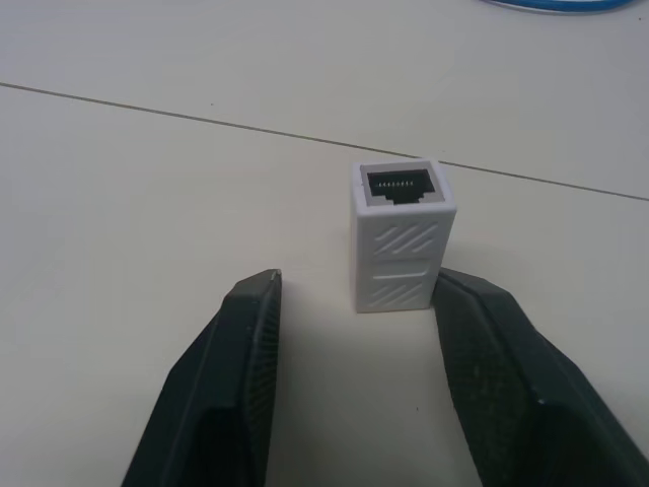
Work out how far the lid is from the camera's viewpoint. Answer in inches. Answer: can't see any lid
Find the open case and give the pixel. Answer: not in frame
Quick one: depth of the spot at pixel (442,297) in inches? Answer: about 3.7 in
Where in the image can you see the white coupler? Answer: (401,234)
